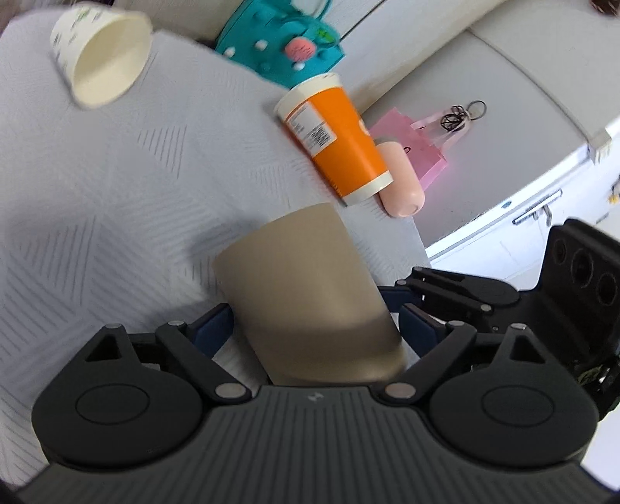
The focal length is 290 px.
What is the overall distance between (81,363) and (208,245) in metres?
0.116

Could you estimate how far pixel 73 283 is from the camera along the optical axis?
101mm

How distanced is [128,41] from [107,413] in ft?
0.711

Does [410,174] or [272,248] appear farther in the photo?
[410,174]

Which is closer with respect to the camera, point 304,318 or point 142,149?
point 304,318

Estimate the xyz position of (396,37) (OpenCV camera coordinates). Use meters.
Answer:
(0.289, -0.707, 0.804)

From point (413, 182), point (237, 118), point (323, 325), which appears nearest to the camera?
point (323, 325)

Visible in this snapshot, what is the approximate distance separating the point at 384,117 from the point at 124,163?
3.114ft

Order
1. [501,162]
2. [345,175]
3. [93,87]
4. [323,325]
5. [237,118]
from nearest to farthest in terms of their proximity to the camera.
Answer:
1. [323,325]
2. [93,87]
3. [237,118]
4. [345,175]
5. [501,162]

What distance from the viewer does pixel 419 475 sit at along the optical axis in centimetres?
3.3

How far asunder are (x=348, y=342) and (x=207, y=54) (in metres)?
0.336

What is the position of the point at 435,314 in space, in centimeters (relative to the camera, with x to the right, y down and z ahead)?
(8.0, 4.9, 17.5)

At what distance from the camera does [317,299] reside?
0.123 m

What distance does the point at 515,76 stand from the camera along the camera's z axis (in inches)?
26.55

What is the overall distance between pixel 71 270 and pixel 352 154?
0.249 meters

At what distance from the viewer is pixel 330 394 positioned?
57mm

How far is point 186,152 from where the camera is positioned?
0.627ft

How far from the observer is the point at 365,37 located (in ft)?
2.576

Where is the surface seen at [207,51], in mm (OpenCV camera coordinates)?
(-127, -224, 275)

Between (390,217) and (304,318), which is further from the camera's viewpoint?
(390,217)

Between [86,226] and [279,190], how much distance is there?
158 millimetres

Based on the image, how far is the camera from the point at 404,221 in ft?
1.374

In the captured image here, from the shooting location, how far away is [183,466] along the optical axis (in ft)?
0.113
